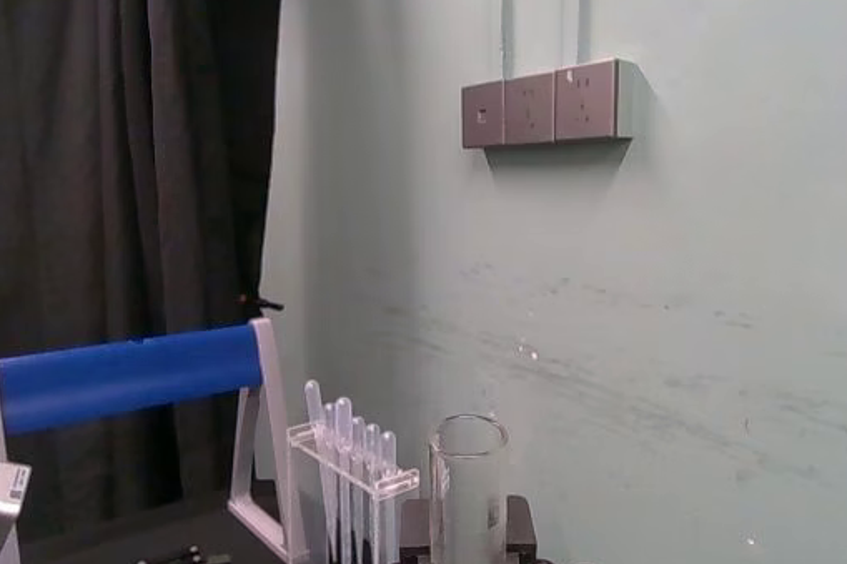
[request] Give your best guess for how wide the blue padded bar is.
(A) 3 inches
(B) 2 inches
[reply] A
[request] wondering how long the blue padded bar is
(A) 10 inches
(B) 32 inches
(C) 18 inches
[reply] A
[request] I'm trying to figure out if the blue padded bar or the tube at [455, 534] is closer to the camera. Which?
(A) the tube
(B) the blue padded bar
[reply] A
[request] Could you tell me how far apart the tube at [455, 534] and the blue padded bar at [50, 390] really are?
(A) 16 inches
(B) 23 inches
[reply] B
